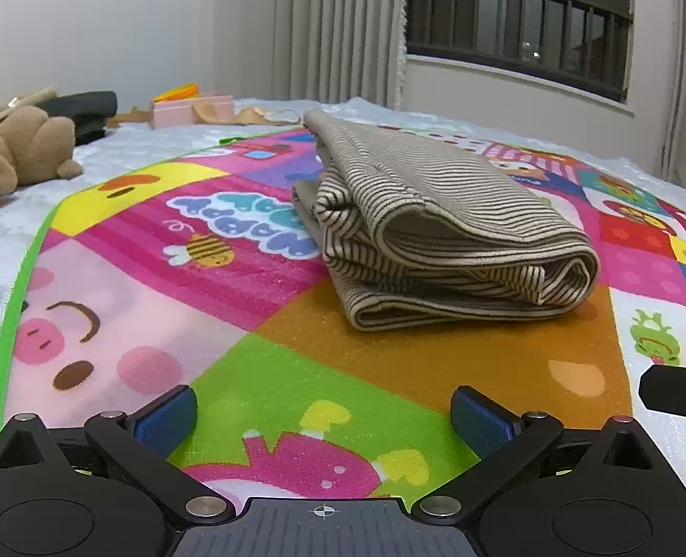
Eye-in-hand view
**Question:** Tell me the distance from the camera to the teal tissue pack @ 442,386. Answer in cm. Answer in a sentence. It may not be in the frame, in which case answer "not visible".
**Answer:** not visible

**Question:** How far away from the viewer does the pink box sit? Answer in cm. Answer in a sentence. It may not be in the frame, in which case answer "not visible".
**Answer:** That's 81.7 cm.

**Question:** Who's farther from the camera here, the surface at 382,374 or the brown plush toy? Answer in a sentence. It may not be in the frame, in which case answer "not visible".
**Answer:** It's the brown plush toy.

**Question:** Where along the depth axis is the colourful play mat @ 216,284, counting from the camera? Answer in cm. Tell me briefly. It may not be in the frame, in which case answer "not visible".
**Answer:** About 22.6 cm.

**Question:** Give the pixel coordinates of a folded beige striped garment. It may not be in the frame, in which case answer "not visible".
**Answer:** 444,231

